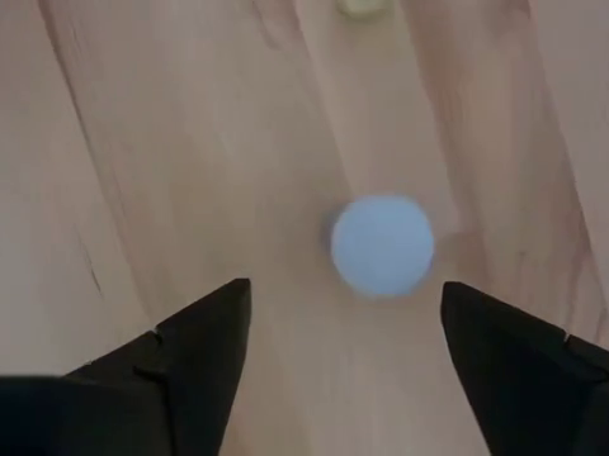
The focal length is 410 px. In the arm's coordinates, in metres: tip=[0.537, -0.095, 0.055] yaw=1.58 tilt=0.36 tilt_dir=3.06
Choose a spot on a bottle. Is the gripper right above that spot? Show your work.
Bottle: at (382, 247)
Where the gripper would land: (340, 282)
Error right in the image: about 0.005 m
Error up in the image: about 0.015 m
Image right, in the arm's axes = (cos(yaw), sin(yaw)) = (cos(1.58), sin(1.58)) = (-0.009, 1.000)
Image up, in the arm's axes = (-sin(yaw), cos(yaw)) = (-1.000, -0.009)
Move = error right * image right + error up * image up = 0.005 * (-0.009, 1.000) + 0.015 * (-1.000, -0.009) = (-0.015, 0.005) m
New position = tip + move = (0.537, -0.095) + (-0.015, 0.005) = (0.522, -0.090) m
Length of the move = sqrt((-0.015)^2 + 0.005^2) = 0.016 m
Lined up (within 0.02 m)? 0.016 < 0.02, so yes
